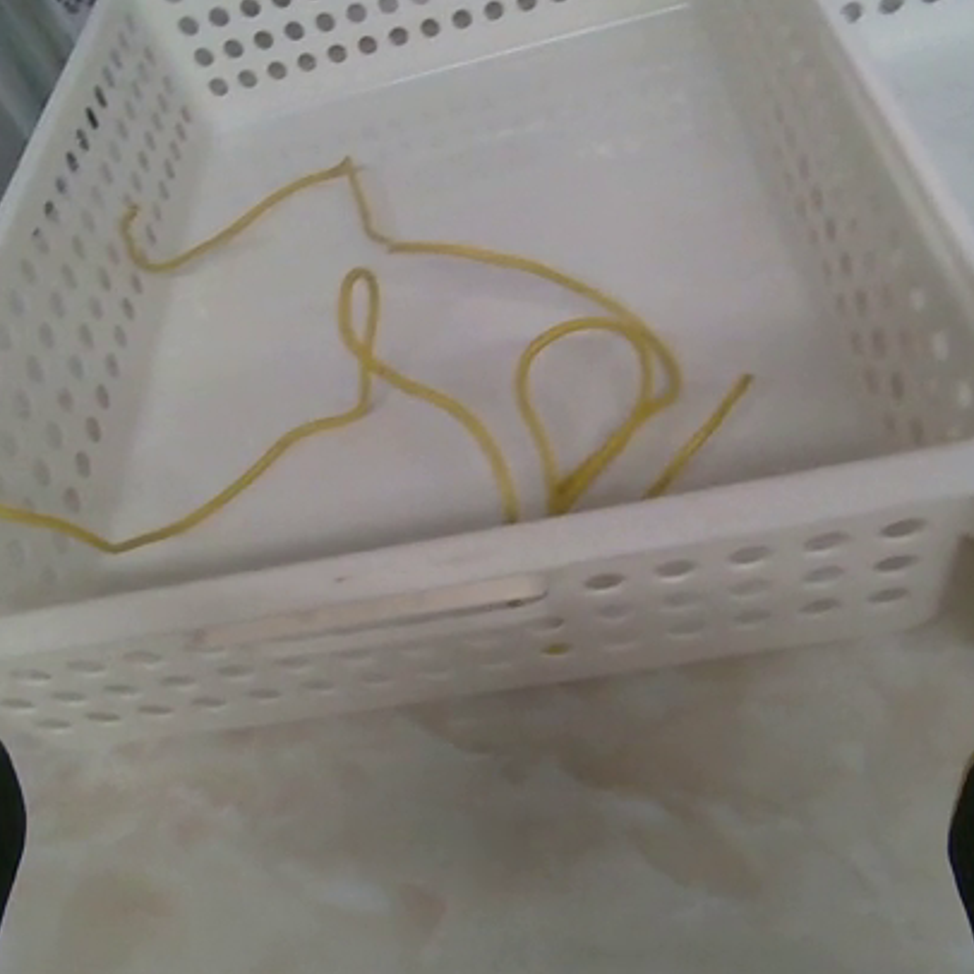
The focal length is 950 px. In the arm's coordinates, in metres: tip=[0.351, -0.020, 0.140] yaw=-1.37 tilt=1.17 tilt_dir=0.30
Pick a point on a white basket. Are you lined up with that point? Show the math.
White basket: at (617, 94)
Spot straight below the gripper: below the picture
Gap right in the picture ~ 0.029 m
Gap up in the picture ~ 0.325 m
Picture right, in the arm's axes = (cos(yaw), sin(yaw)) = (cos(-1.37), sin(-1.37)) = (0.199, -0.980)
Picture up, in the arm's axes = (-sin(yaw), cos(yaw)) = (0.980, 0.199)
Move = gap right * picture right + gap up * picture up = 0.029 * (0.199, -0.980) + 0.325 * (0.980, 0.199) = (0.324, 0.036) m
Target = tip + move = (0.351, -0.020) + (0.324, 0.036) = (0.675, 0.016) m
Length of the move = sqrt(0.324**2 + 0.036**2) = 0.326 m
Lined up (within 0.02 m)? 0.326 >= 0.02, so no
